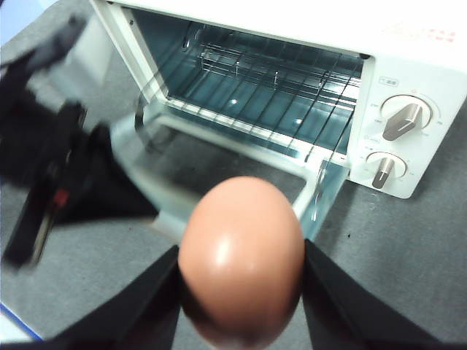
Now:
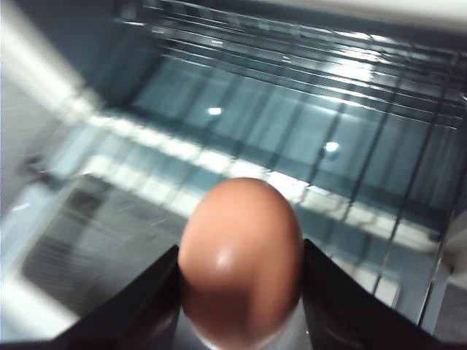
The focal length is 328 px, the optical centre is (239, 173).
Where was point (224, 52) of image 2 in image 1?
[237, 67]
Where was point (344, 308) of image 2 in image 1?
on the gripper
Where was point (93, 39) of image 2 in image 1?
[168, 53]
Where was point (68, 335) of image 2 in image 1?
on the gripper
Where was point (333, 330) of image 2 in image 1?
on the gripper
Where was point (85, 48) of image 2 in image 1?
[164, 57]
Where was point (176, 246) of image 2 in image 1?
on the gripper
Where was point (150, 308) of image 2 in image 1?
on the gripper
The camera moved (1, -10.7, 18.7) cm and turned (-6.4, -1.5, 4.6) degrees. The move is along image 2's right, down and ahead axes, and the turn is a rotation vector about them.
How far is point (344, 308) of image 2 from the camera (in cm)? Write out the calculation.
Same point in image 1: it moves with the camera, so can't triangulate
Depth by eye ≈ 7.7 cm
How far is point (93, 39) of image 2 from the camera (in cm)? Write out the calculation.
Same point in image 1: (168, 53)
Lens distortion: small
Corrected for the turn = (168, 53) rotated by (6.4, 1.5, -4.6) degrees = (162, 17)
Disparity in x = 162 − 93 = 69 px
Pixels from centre = 162 − 239 = -77 px
Depth = (focal length × move right − pixels from centre × move ahead) / disparity = (328 × 1 − (-77) × 18.7) / 69 = (328 − (-1439.9)) / 69 = 1767.9 / 69 = 25.6 cm
